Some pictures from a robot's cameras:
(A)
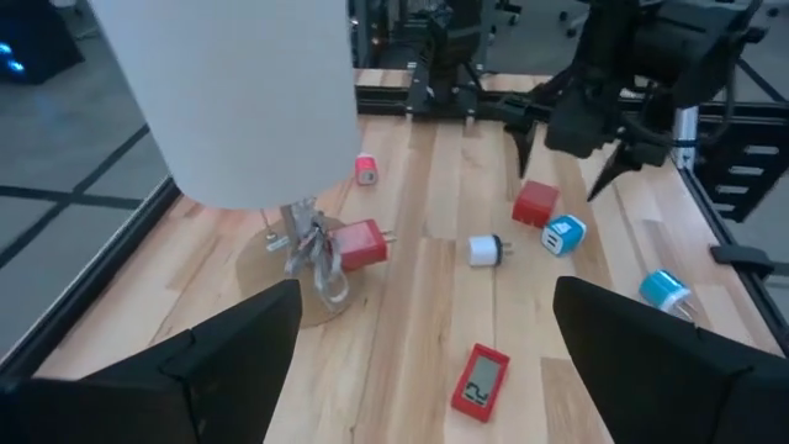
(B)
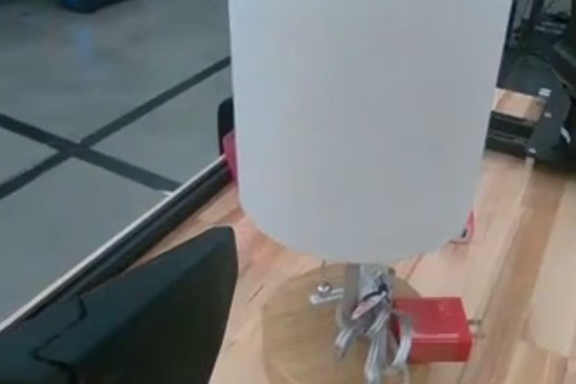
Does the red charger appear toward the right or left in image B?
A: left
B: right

B: right

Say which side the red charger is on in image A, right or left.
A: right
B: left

A: right

